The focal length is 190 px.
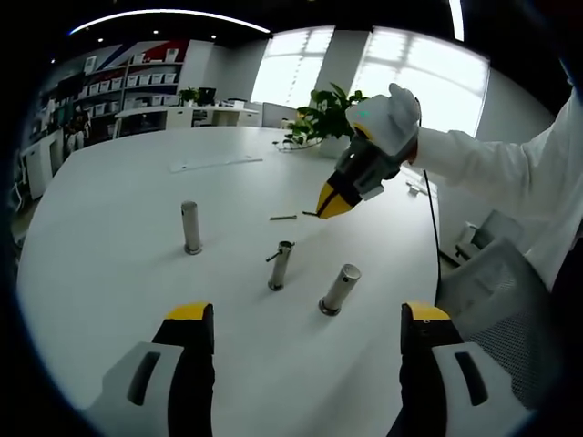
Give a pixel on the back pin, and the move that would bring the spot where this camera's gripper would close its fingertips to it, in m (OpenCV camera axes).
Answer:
[189,228], offset (-0.133, -0.053, 0.078)

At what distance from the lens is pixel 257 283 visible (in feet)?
0.688

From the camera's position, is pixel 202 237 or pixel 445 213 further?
pixel 445 213

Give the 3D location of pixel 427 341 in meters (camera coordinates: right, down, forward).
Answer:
(0.056, 0.053, 0.061)

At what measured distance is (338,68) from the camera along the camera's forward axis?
2.148 m

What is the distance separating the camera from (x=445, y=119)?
1.580 meters

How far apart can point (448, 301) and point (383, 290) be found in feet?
0.456

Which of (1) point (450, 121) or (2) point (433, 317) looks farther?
(1) point (450, 121)

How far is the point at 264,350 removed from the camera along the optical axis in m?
0.146

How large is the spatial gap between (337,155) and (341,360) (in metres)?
0.831

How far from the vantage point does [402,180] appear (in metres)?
1.015

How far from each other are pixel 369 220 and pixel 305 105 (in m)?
3.100

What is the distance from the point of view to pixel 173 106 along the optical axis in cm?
248.9

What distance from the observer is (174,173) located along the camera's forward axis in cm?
36.4

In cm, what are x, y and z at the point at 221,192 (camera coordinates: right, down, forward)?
(-16.0, -6.0, 35.1)

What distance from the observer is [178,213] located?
263 mm

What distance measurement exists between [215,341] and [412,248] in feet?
1.322

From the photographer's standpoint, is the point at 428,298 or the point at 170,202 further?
the point at 170,202
